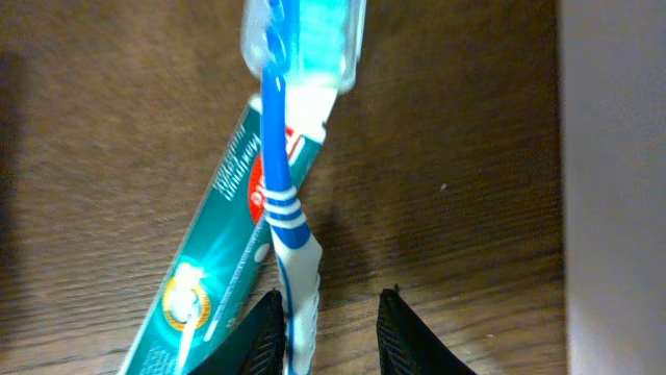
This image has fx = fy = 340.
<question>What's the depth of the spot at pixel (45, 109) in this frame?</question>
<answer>About 10.6 cm</answer>
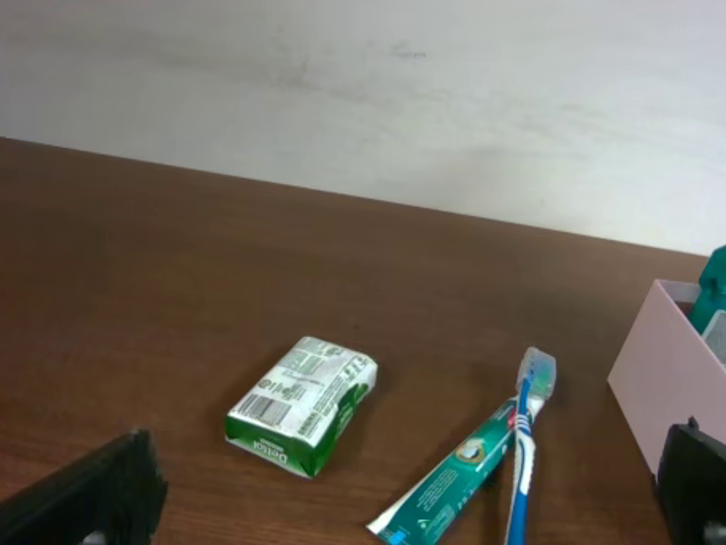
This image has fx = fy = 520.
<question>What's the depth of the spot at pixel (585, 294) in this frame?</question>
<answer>About 48.9 cm</answer>
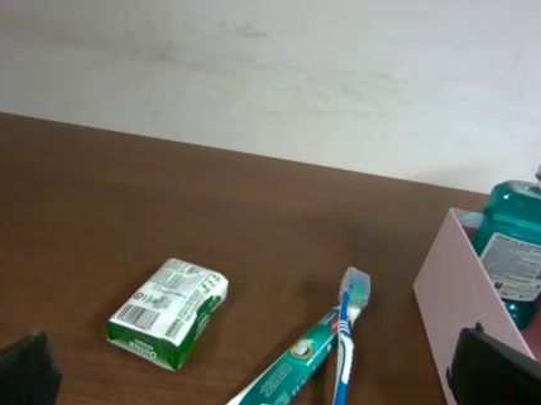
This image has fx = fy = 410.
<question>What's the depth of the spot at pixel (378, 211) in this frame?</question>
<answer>About 53.7 cm</answer>
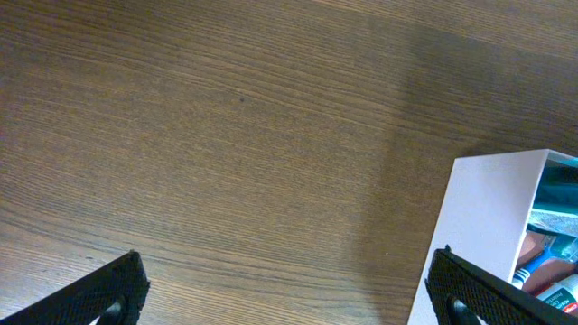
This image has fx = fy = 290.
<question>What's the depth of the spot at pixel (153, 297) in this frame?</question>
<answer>About 25.5 cm</answer>
